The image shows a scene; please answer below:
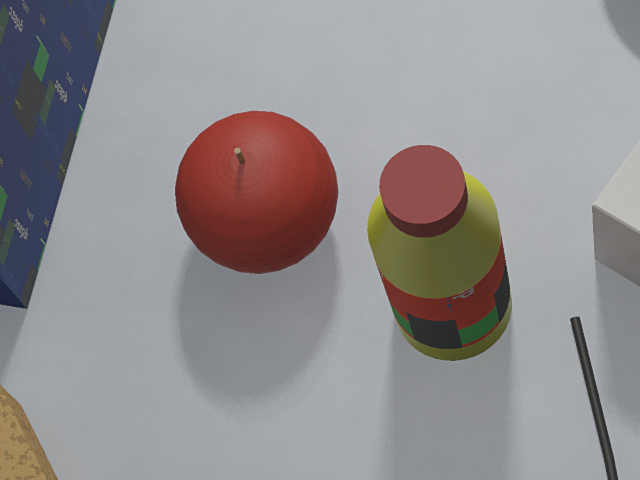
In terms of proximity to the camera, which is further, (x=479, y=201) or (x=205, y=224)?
(x=205, y=224)

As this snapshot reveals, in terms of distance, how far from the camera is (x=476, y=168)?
0.784 m

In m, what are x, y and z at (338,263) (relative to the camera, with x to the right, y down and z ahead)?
(0.008, 0.010, 0.778)

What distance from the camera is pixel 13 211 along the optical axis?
0.760 metres

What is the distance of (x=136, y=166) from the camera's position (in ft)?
2.655

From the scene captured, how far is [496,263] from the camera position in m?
0.693

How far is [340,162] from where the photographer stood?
2.608 feet

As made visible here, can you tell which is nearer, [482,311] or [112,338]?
[482,311]

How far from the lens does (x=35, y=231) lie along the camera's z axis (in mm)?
787

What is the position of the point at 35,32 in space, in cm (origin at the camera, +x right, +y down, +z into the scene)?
(-11.5, -8.4, 75.5)

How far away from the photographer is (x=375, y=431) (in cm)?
74.8

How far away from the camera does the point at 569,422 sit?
2.420 ft

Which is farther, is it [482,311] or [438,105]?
[438,105]

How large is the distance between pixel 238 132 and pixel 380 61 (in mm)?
97

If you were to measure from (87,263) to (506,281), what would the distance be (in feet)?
0.607

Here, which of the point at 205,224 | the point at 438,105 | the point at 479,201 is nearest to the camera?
the point at 479,201

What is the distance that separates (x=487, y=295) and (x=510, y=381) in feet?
0.187

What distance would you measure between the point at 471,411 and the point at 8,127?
21.6 cm

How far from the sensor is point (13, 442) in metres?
0.737

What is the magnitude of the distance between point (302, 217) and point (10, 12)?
0.456 ft

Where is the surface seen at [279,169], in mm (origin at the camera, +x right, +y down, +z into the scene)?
(-16, -28, 733)

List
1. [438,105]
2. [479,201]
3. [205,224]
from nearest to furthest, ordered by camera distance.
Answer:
[479,201]
[205,224]
[438,105]

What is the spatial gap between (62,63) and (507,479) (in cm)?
25.4
